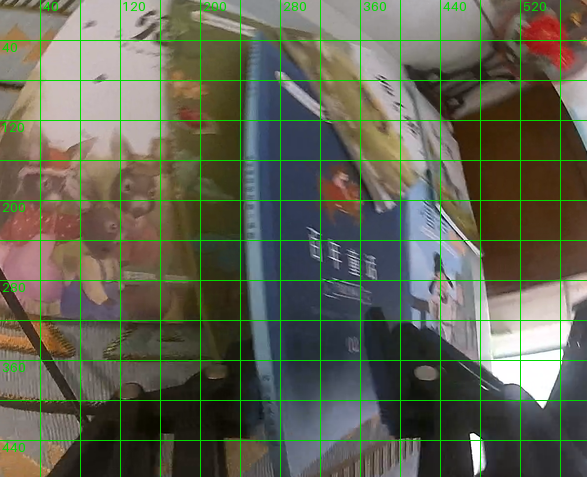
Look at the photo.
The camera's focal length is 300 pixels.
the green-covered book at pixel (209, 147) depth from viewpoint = 13.7 centimetres
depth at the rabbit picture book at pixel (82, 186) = 9.7 centimetres
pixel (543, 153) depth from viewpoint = 36.7 centimetres
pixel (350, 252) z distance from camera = 16.6 centimetres
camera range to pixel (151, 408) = 6.9 centimetres
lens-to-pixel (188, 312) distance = 11.6 centimetres
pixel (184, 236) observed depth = 12.2 centimetres
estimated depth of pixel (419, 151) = 30.0 centimetres
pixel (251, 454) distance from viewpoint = 11.4 centimetres
